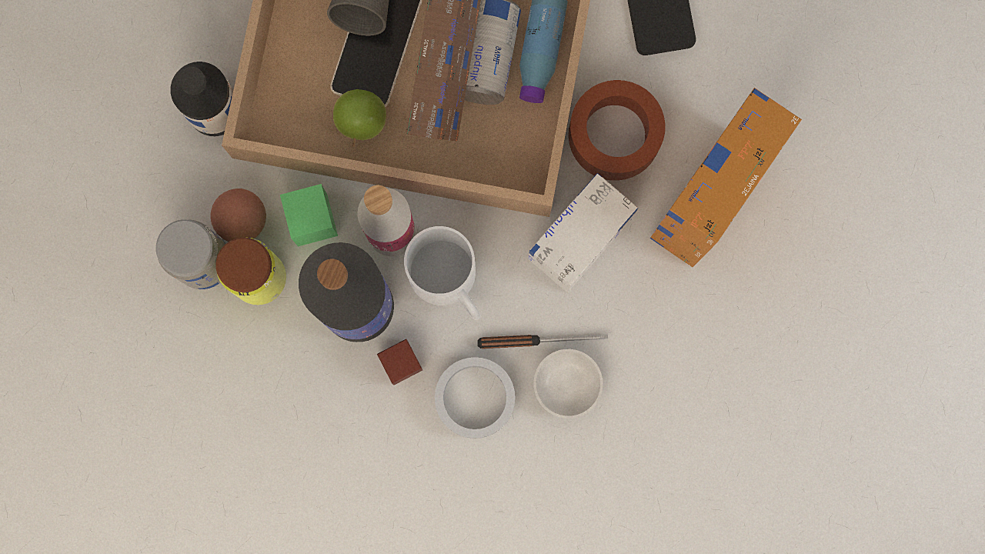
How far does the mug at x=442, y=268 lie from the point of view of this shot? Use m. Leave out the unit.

1.85

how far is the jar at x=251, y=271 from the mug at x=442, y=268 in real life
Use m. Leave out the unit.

0.25

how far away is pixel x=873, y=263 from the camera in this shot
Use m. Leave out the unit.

1.86

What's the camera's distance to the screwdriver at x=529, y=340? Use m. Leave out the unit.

1.83

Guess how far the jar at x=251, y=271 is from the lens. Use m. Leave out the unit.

1.73

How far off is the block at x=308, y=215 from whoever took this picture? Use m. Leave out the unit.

1.79

